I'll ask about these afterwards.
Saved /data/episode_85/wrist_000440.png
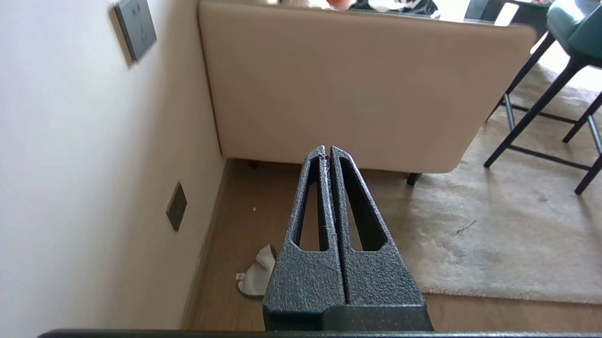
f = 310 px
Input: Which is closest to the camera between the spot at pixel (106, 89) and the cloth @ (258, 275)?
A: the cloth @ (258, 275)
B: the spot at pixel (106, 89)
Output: B
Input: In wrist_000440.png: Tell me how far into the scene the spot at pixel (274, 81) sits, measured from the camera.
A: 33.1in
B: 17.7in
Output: A
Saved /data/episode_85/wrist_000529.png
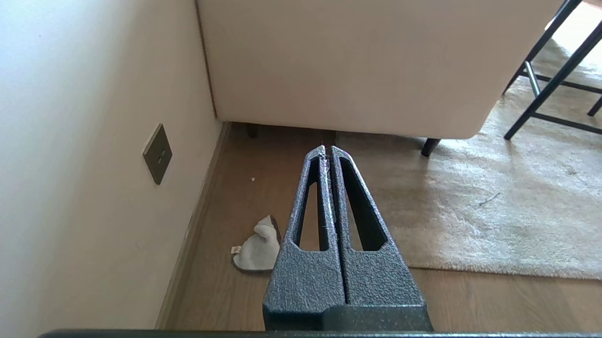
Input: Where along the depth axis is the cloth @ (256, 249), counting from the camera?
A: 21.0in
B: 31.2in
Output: B
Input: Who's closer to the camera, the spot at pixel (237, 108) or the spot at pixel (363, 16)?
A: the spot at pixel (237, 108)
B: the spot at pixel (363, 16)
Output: B
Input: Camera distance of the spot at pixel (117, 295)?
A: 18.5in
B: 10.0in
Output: A
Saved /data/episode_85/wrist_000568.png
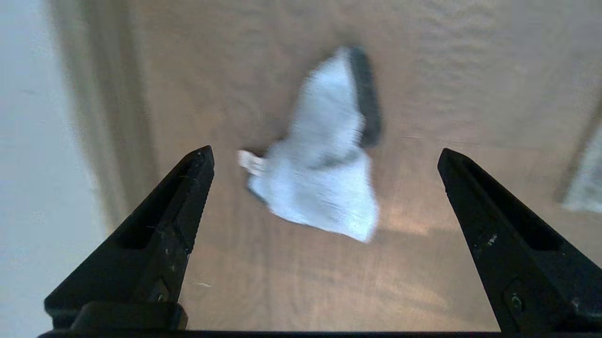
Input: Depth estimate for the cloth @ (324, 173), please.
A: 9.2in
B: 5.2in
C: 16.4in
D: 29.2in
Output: A
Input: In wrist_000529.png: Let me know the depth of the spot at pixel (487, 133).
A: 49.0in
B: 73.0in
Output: A
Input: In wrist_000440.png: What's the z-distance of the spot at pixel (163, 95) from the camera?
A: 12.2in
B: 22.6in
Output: B
